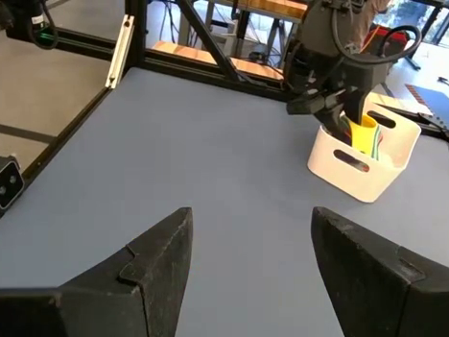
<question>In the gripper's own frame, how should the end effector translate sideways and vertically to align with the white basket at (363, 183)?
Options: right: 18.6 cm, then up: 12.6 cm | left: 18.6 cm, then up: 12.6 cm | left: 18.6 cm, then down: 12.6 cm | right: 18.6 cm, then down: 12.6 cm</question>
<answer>right: 18.6 cm, then down: 12.6 cm</answer>
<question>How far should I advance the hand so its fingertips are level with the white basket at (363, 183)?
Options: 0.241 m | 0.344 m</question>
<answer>0.344 m</answer>
